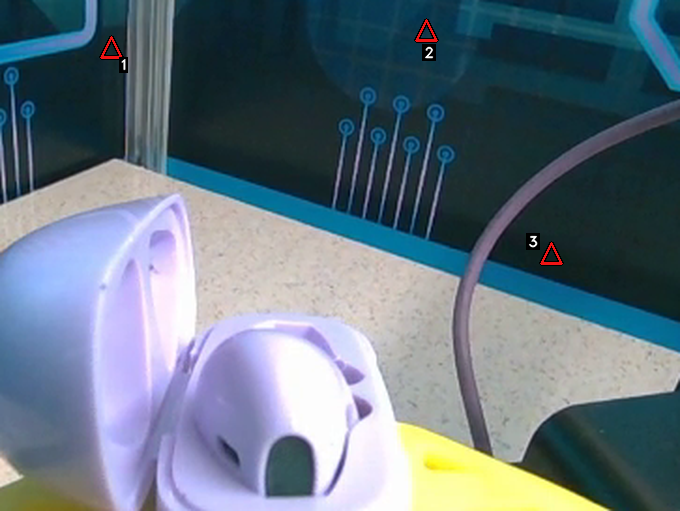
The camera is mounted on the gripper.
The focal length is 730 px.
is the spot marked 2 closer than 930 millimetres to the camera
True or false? True.
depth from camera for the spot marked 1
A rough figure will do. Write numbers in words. Seven hundred eighty-seven millimetres.
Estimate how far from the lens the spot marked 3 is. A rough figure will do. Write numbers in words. Seven hundred thirty-three millimetres.
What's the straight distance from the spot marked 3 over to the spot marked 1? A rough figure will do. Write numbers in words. Five hundred eighteen millimetres.
